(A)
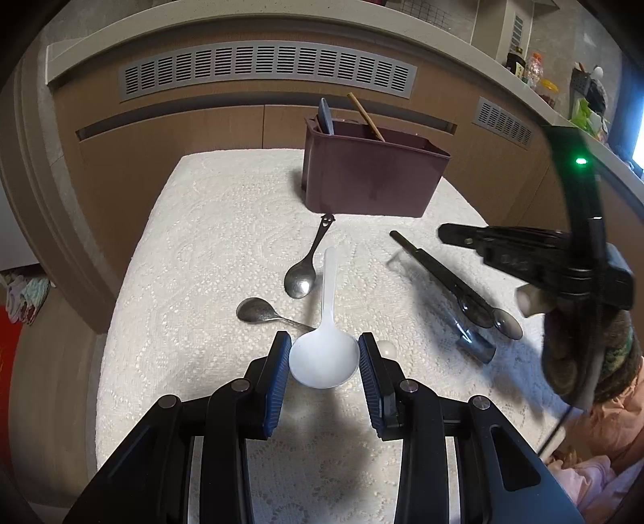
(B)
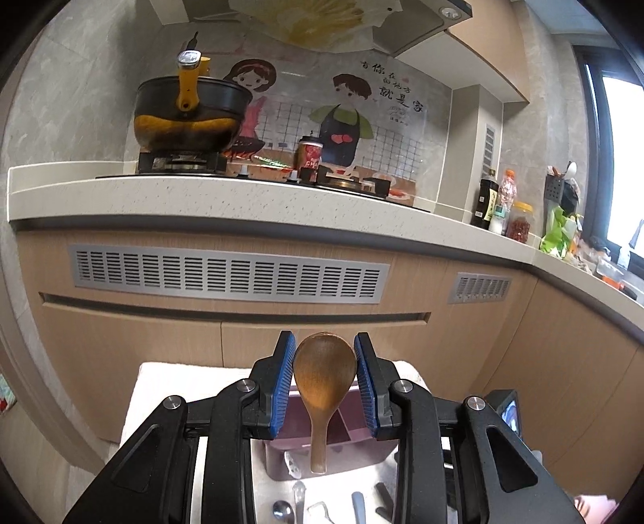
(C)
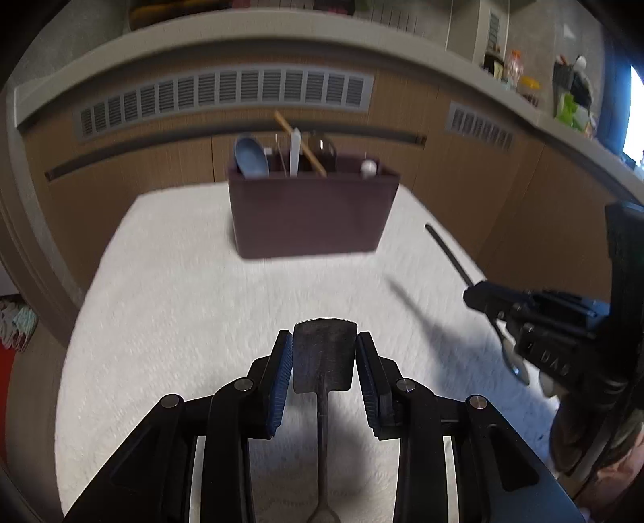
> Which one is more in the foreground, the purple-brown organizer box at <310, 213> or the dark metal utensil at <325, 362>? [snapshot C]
The dark metal utensil.
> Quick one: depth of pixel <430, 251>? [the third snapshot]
0.341 m.
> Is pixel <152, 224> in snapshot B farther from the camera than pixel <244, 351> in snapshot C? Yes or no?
Yes.
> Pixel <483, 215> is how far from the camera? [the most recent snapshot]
0.665 m.
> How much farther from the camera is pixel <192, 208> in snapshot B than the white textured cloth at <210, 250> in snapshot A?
0.052 m.
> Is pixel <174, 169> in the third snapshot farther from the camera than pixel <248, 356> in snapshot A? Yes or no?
Yes.
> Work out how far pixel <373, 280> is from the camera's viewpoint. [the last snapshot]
0.281 m.
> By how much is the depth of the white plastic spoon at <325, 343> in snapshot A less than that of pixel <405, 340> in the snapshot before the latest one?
0.401 m.
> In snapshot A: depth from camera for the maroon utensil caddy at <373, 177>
0.280 m.
